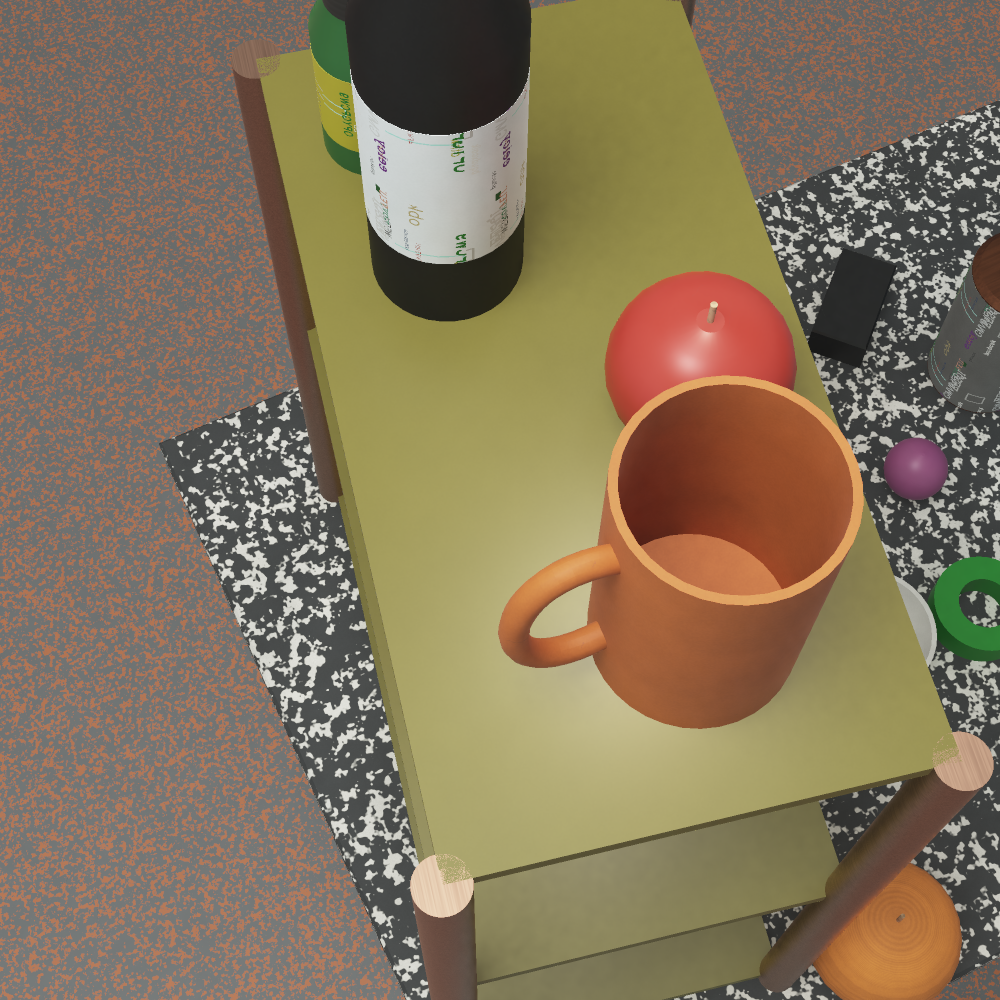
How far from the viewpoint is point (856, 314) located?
3.622ft

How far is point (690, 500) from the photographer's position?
0.580m

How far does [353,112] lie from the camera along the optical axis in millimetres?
643

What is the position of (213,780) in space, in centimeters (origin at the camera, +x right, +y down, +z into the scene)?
(-31.9, 31.2, 186.0)

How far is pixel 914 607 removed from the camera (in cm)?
102.2

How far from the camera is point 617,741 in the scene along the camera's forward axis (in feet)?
1.890

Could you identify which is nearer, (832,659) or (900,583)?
(832,659)

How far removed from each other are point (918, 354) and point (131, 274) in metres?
1.288

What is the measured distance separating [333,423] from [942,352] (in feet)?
1.428

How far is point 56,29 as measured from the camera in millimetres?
2321

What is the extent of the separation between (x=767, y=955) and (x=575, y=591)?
40.0 centimetres

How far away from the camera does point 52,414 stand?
205.9 cm

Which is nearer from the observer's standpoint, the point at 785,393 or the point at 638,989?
the point at 785,393

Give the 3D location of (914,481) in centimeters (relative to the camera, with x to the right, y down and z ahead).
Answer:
(25.9, -1.2, 104.4)

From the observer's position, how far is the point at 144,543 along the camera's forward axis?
198.4 cm

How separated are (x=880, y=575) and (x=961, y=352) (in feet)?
1.611

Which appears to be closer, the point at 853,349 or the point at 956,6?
the point at 853,349
